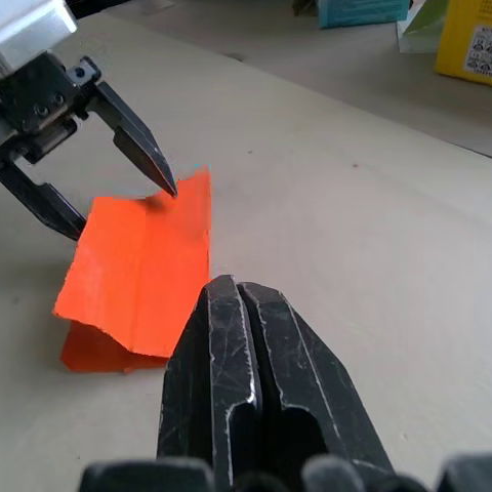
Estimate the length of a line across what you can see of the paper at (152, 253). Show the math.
Actual size ≈ 6.7 cm
Endpoints: (85, 228), (209, 274)
Size in pixels = √((209 − 85)² + (274 − 228)²) = 132 px
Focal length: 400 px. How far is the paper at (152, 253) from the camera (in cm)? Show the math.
Distance from the camera = focal length × actual size ÷ size in pixels = 400 × 6.7 ÷ 132 = 20.3 cm
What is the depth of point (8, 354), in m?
0.196
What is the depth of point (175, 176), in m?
0.275
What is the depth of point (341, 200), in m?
0.240
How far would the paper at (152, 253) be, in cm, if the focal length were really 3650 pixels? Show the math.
Distance from the camera = focal length × actual size ÷ size in pixels = 3650 × 6.7 ÷ 132 = 185.3 cm
